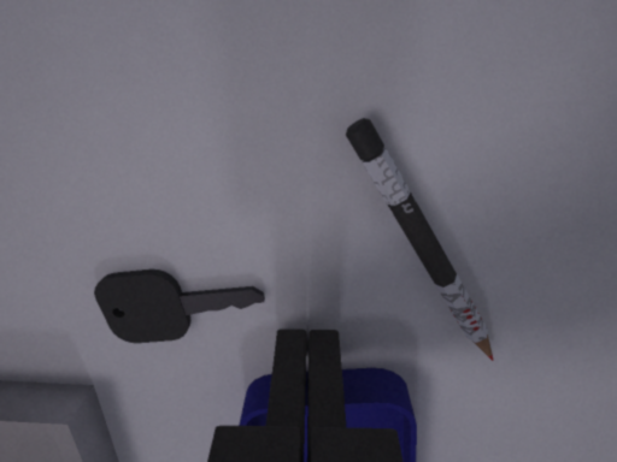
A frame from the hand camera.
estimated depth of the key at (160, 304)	0.117 meters
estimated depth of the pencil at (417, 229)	0.099 meters
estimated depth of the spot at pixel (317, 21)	0.083 meters
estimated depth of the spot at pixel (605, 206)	0.101 meters
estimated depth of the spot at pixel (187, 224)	0.107 meters
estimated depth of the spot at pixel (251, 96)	0.091 meters
